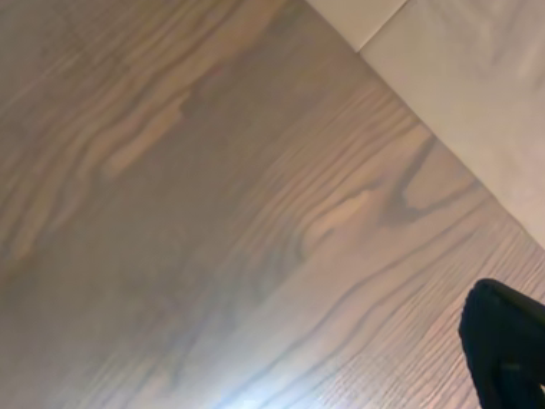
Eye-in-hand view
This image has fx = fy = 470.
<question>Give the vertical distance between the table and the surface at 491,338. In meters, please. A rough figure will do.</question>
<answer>0.36</answer>
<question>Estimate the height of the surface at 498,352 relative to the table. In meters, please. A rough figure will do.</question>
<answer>0.36</answer>
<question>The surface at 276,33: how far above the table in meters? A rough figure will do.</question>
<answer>0.00</answer>
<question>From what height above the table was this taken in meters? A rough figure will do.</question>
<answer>0.45</answer>
